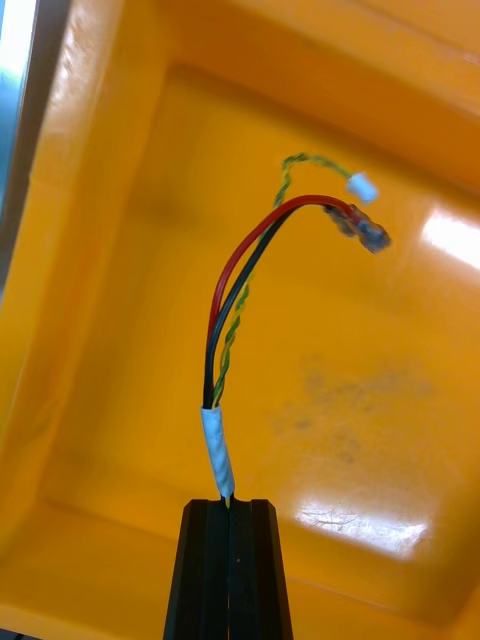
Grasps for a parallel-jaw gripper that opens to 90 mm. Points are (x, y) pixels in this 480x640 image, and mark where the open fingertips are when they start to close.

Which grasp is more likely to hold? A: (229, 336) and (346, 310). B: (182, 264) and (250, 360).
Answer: B

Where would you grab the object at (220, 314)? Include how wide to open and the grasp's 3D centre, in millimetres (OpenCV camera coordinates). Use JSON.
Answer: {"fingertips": [[174, 353], [293, 248]], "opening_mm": 73, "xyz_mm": [0, -8, 181]}

